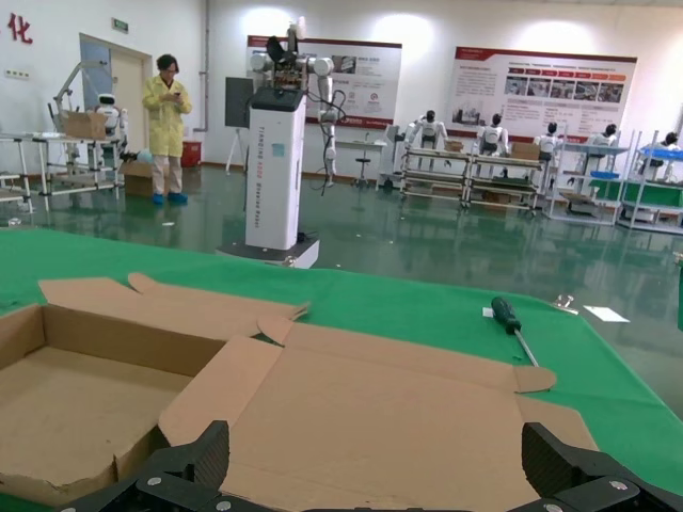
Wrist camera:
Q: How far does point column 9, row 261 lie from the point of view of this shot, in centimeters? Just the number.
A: 73.6
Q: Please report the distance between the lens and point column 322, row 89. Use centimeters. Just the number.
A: 263.3
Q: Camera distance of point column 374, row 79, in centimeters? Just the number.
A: 625.6
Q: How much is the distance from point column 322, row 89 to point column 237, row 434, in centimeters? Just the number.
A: 259.3
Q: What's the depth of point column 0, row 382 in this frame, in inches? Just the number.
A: 16.5
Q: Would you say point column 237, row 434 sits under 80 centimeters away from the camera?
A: Yes
